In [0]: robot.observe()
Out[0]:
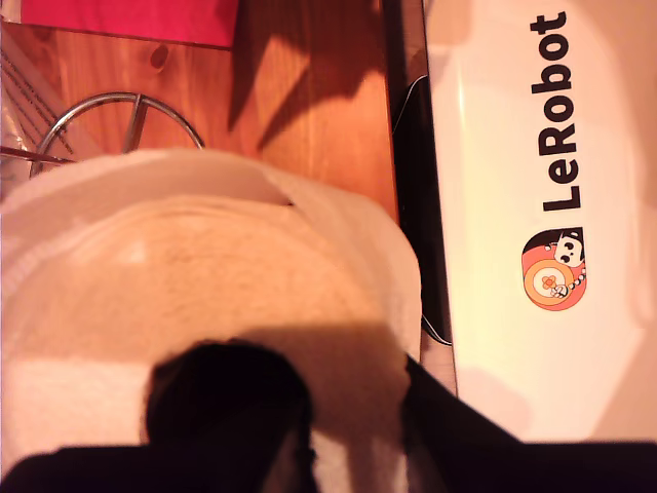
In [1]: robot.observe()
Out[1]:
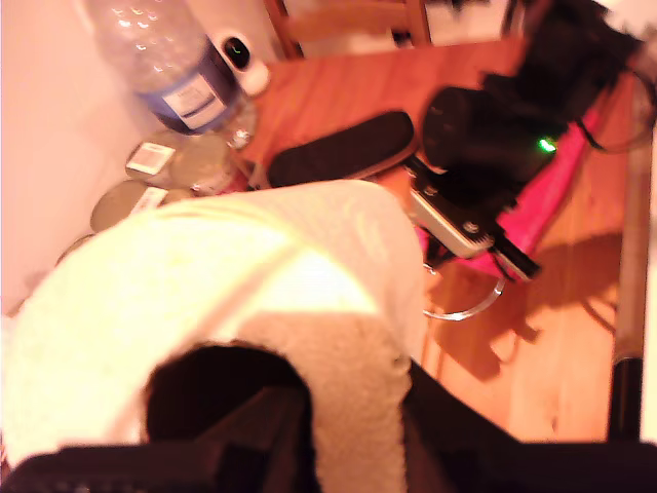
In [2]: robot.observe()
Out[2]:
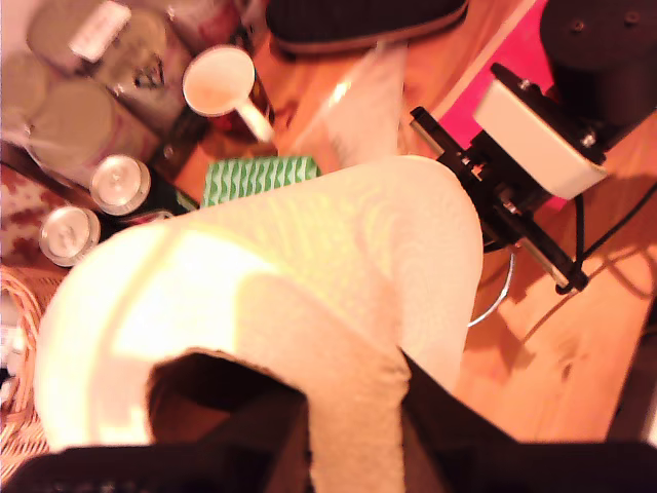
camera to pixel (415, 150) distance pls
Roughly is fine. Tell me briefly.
It's 51 centimeters away.
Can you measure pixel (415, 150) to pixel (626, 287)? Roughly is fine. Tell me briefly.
Around 24 centimeters.
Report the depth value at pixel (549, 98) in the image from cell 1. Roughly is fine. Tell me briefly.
About 35 centimeters from the camera.
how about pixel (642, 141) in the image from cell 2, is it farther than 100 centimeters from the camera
No.
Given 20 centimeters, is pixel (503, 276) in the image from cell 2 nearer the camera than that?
No.
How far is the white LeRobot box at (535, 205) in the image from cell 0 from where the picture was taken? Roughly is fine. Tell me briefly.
I'd estimate 28 centimeters.
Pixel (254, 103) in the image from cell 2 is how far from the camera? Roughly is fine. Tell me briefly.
It's 51 centimeters away.
